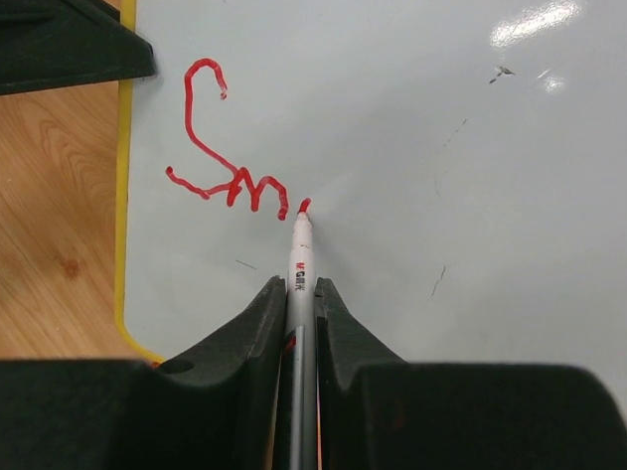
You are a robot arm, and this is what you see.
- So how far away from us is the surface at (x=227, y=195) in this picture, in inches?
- 7.6 inches
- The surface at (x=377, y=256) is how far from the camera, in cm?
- 19.1 centimeters
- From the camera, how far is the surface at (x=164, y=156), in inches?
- 7.5 inches
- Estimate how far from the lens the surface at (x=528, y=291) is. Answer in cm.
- 17.9 centimeters
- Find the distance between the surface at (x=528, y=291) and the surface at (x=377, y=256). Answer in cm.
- 6.5 centimeters
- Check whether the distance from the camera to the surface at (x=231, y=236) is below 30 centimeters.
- yes
